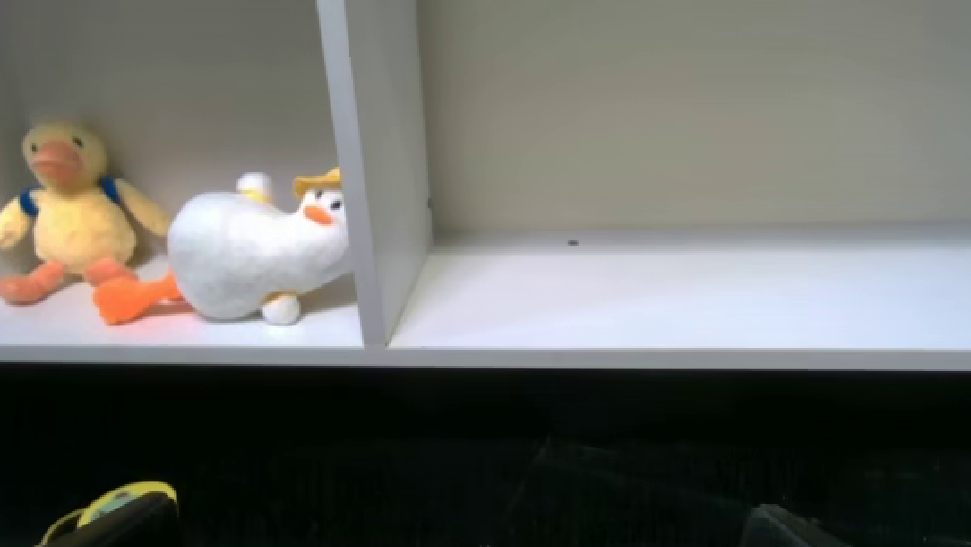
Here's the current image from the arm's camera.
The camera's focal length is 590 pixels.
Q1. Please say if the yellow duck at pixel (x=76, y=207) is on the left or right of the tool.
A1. left

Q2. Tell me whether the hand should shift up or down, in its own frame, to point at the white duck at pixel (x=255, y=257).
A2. down

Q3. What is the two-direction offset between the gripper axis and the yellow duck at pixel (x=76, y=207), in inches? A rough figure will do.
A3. 11 inches to the left; 2 inches down

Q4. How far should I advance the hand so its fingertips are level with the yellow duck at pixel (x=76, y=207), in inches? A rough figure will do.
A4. ~13 inches

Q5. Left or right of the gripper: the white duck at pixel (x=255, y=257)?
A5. left

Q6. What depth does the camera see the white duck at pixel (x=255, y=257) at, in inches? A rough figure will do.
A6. ~13 inches

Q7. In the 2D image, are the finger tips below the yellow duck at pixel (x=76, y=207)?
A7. yes

